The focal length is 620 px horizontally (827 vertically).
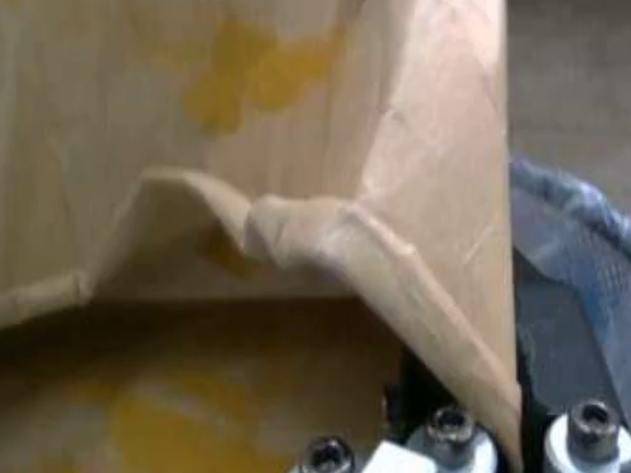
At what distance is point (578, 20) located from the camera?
4.940 feet

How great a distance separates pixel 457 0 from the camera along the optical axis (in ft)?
0.393

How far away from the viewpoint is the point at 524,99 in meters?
1.263

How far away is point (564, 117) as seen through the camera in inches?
47.05

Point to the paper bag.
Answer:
(136, 73)

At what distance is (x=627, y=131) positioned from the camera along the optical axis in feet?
3.719

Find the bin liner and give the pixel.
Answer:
[629,312]

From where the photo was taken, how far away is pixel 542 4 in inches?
62.92
